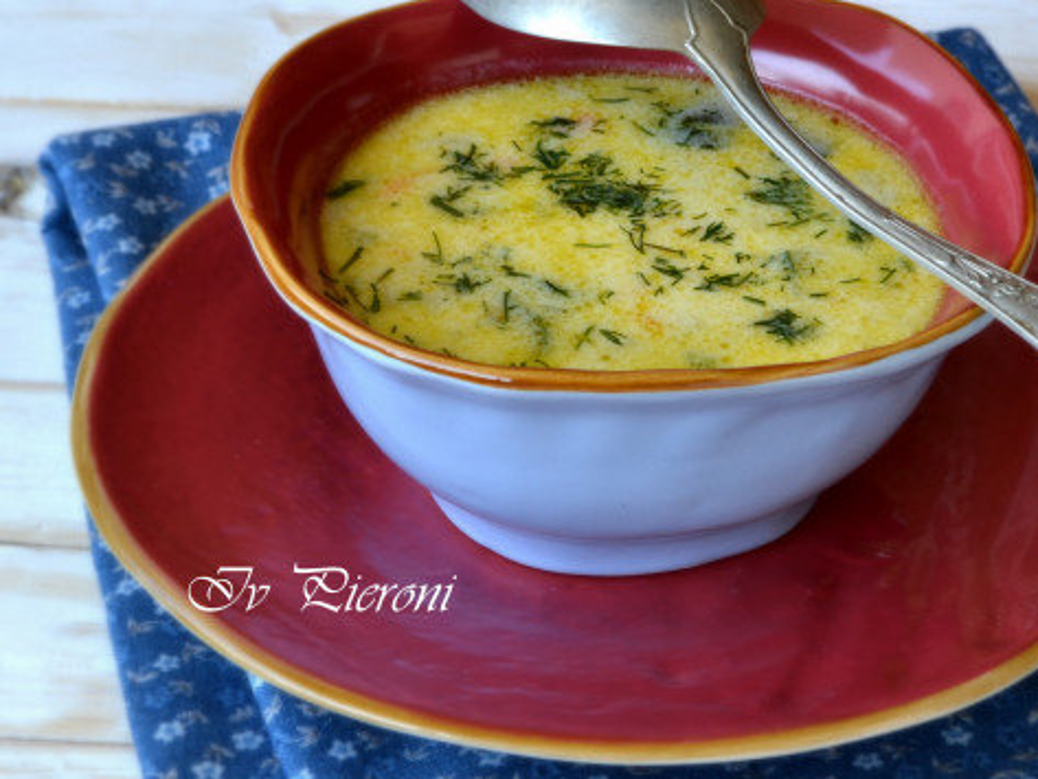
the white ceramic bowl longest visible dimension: 13 cm.
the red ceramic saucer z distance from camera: 46 cm.
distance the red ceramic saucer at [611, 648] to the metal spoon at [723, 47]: 14 cm.
